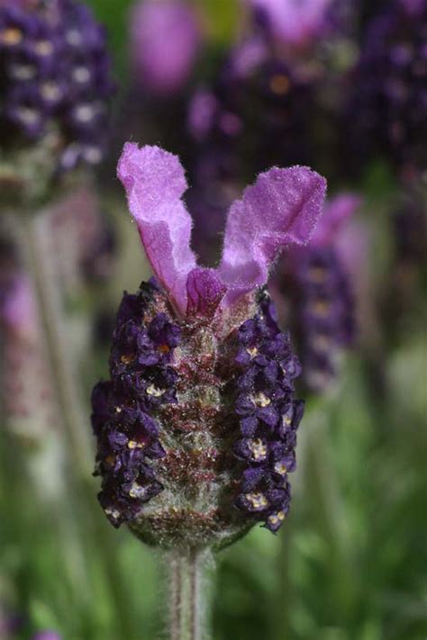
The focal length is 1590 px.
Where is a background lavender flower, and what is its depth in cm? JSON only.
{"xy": [322, 294], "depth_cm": 18.2}
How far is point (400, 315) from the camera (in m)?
0.23
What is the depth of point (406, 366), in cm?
24.1
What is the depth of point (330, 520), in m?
0.20
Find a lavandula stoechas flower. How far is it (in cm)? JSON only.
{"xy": [203, 365], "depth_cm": 13.0}
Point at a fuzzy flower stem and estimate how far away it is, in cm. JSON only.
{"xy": [56, 338], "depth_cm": 18.7}
